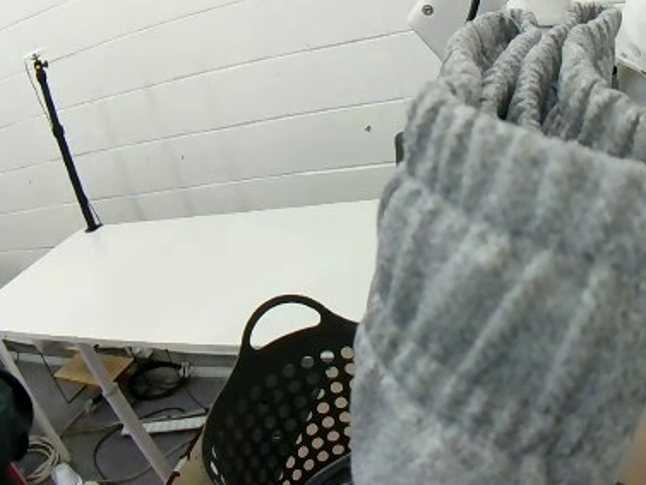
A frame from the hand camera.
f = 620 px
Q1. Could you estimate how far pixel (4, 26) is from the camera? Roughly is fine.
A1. About 2.0 metres.

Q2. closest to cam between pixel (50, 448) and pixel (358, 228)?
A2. Pixel (358, 228) is the nearer one.

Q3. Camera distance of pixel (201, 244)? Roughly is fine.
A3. Its depth is about 1.5 metres.

